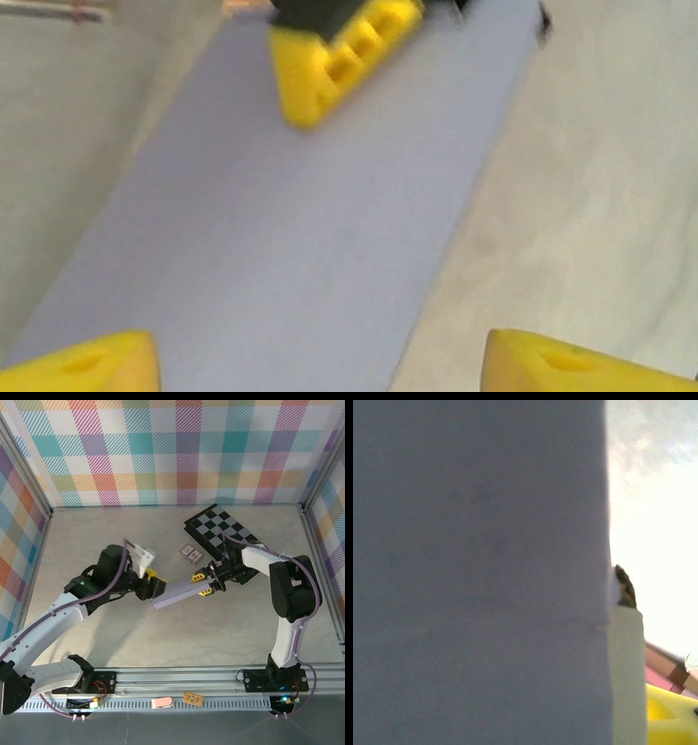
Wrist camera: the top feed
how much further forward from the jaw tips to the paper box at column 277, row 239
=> About 10.7 cm along the axis.
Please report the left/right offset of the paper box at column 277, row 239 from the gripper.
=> From here, 1.3 cm to the left.
